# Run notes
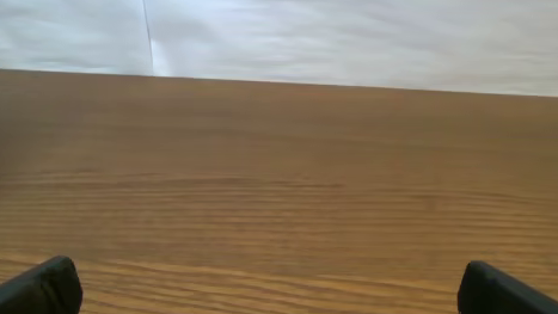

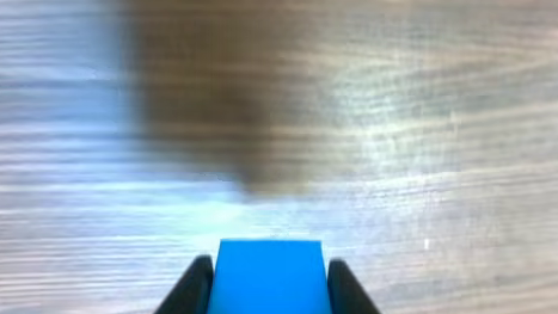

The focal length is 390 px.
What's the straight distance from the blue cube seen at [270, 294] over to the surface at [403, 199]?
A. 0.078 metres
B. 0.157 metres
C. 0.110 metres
A. 0.078 metres
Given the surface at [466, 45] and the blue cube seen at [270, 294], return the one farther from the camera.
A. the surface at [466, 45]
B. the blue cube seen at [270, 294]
A. the surface at [466, 45]
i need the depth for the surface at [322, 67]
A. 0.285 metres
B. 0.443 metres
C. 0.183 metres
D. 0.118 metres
D. 0.118 metres
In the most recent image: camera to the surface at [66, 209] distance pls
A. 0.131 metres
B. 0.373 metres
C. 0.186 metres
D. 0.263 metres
A. 0.131 metres
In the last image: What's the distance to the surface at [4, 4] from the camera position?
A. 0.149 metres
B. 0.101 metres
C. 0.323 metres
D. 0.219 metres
B. 0.101 metres
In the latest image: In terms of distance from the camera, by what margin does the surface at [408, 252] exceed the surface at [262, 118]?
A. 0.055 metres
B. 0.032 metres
B. 0.032 metres
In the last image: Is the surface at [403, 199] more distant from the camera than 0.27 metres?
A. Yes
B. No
B. No
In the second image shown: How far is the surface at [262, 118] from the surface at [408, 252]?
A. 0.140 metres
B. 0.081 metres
B. 0.081 metres
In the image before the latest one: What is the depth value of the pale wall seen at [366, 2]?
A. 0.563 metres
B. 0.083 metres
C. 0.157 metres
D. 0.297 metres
A. 0.563 metres
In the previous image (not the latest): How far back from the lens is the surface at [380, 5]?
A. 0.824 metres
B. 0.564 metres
B. 0.564 metres
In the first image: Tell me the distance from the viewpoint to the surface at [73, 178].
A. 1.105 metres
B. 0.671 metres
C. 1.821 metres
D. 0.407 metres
D. 0.407 metres
